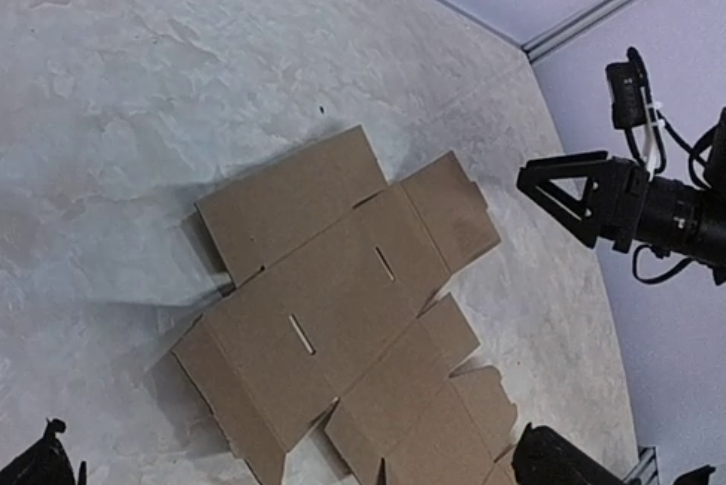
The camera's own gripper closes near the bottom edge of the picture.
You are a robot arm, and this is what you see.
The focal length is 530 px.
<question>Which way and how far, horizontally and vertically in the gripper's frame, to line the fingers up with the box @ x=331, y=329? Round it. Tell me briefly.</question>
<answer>You'd move 3 cm to the right and 15 cm down.</answer>
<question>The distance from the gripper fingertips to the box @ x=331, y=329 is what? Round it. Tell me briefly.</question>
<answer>My estimate: 27 cm.</answer>
